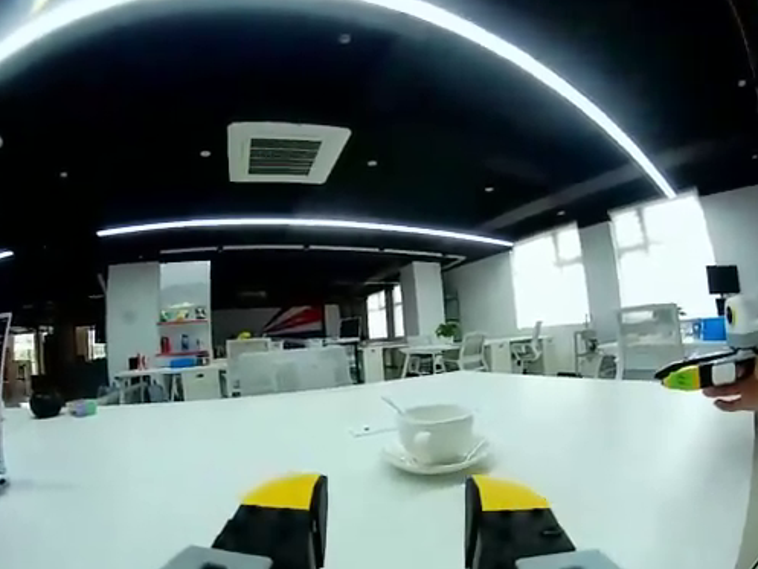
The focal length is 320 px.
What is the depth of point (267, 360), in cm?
118.9
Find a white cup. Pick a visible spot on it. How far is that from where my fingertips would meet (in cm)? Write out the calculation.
Where the fingertips would meet: pixel (381, 457), depth ≈ 12.4 cm
White cup: pixel (435, 432), depth ≈ 35.2 cm
Ahead = object depth − fingertip depth = 35.2 − 12.4 = 22.8 cm
Right of the fingertips ≈ 5.7 cm
Down from the fingertips ≈ 6.2 cm
Total distance = √(ahead² + right² + down²) = √(22.8² + 5.7² + 6.2²) = 24.3 cm
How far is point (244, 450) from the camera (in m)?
0.48
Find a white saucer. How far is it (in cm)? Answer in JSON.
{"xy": [395, 455], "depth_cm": 38.8}
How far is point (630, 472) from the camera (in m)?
0.26
